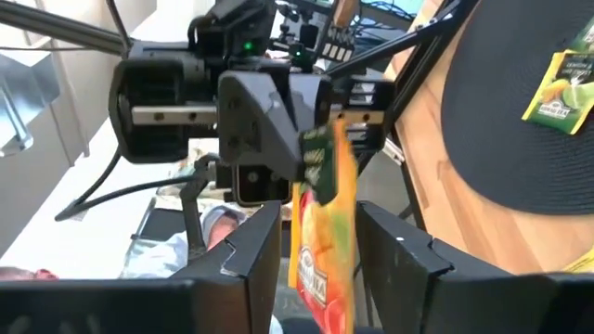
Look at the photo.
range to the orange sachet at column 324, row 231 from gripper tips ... 0.2 in
